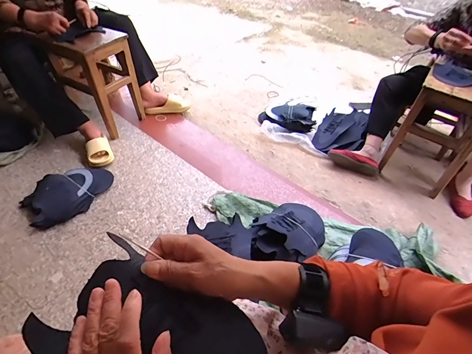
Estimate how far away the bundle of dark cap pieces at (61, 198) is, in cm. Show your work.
Edge pixels: (30, 211), (109, 171)
Real span ≈ 34.1 cm
Apparent span = √((109 - 30)² + (211 - 171)²) = 89 px
Focal length ≈ 290 px
Distance from the camera = focal length · real span / apparent span = 290 · 34.1 / 89 = 111.1 cm
